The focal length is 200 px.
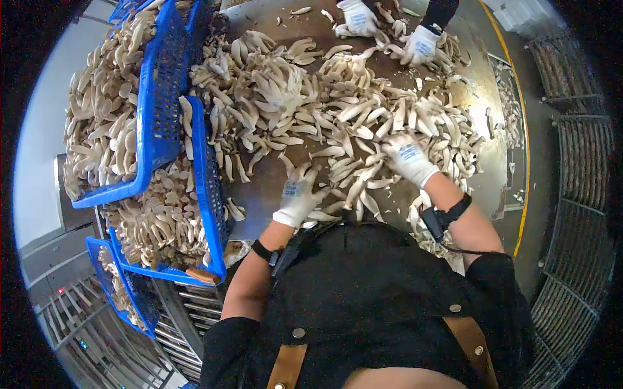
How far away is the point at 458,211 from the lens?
1.047 ft

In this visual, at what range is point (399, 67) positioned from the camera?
45.7 cm

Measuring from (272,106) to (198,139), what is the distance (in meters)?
0.18

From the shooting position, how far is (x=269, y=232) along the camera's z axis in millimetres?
416

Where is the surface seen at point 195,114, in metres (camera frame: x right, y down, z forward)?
(-0.278, -0.196, 0.358)

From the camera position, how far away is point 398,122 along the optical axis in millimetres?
451

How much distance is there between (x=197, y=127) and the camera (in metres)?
0.37

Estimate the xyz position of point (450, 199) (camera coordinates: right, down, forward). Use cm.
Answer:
(26.5, -0.2, 33.8)

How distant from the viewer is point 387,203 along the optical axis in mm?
535

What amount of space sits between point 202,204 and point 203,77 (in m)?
0.33

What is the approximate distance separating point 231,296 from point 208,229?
0.17m

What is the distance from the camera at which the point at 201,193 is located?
389 millimetres

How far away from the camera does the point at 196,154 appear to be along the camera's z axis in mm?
376

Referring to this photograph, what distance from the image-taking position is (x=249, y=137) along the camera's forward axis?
0.50 m

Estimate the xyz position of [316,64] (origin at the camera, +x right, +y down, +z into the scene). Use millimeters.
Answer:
(-5, -387, 471)
